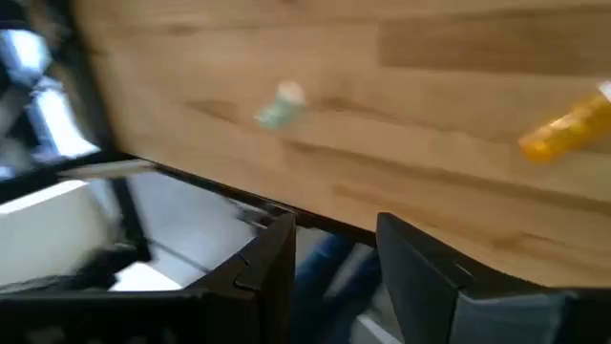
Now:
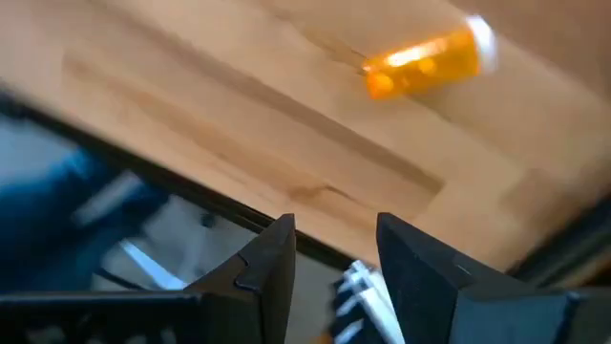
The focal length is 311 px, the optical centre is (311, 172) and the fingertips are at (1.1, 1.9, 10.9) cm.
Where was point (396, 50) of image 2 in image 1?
[544, 123]
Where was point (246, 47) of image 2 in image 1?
[432, 153]
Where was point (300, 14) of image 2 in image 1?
[463, 124]
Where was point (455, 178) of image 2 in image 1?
out of view
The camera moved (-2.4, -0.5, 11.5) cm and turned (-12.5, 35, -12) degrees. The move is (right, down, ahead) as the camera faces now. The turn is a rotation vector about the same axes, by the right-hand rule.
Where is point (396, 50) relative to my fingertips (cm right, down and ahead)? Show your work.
Same point in image 1: (544, 123)
Lens distortion: small
Without the rotation = (544, 123) rotated by (12.5, -35, 12) degrees = (336, 91)
Shift in x = 336 − 396 = -60 px
Pixels from centre = 336 − 311 = 25 px
Depth = (focal length × move right − pixels from centre × move ahead) / shift = (311 × (-2.4) − 25 × 11.5) / (-60) = (-746.4 − 287.5) / (-60) = -1033.9 / (-60) = 17.2 cm
Right of the camera = (x − centre x) × depth / focal length = (396 − 311) × 17.2 / 311 = 4.7 cm
Down from the camera = (y − centre y) × depth / focal length = (50 − 172) × 17.2 / 311 = -6.7 cm
From the fingertips = (right, down, depth) − fingertips = (4.7, -6.7, 17.2) − (1.1, 1.9, 10.9) = (3.6, -8.6, 6.3) cm
Between the fingers? no
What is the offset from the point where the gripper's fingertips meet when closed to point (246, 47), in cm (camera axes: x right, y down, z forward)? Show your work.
Same point in image 1: (432, 153)
Lens distortion: small
Without the rotation = (432, 153) rotated by (12.5, -35, 12) degrees = (245, 89)
Shift in y = 89 − 47 = 42 px
Pixels from centre = 89 − 172 = -83 px
Depth = (focal length × move down − pixels from centre × move ahead) / shift = (311 × (-0.5) − (-83) × 11.5) / 42 = (-155.5 − (-954.5)) / 42 = 799 / 42 = 19.0 cm
Right of the camera = (x − centre x) × depth / focal length = (246 − 311) × 19.0 / 311 = -4.0 cm
Down from the camera = (y − centre y) × depth / focal length = (47 − 172) × 19.0 / 311 = -7.6 cm
From the fingertips = (right, down, depth) − fingertips = (-4.0, -7.6, 19.0) − (1.1, 1.9, 10.9) = (-5.1, -9.5, 8.1) cm
Between the fingers? no
